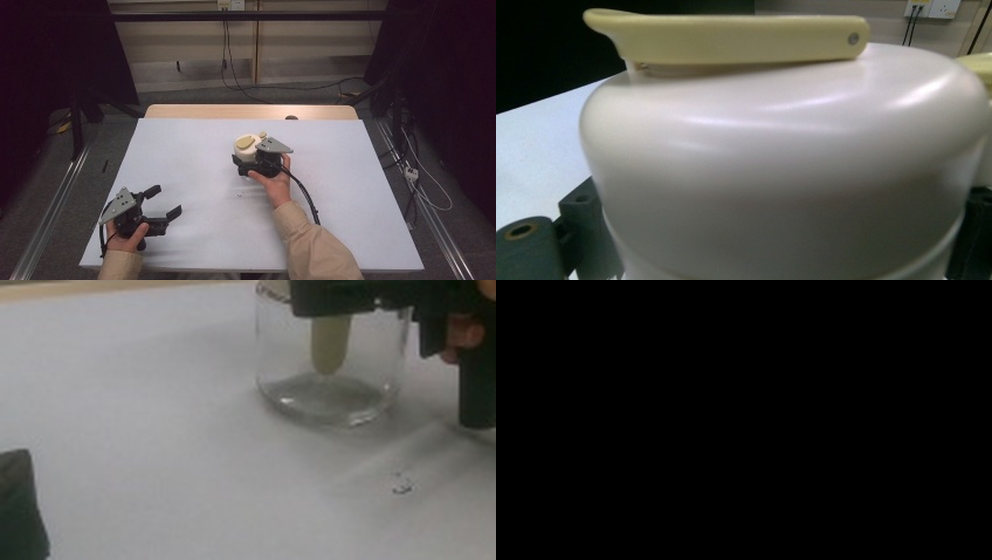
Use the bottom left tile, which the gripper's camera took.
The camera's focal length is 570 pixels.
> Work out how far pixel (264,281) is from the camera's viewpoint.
310 millimeters
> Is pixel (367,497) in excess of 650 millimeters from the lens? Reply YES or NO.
NO
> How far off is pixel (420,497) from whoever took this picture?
286 millimeters
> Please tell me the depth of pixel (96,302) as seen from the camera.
446 millimeters
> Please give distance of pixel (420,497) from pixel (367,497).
29 millimeters
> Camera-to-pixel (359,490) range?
283 millimeters
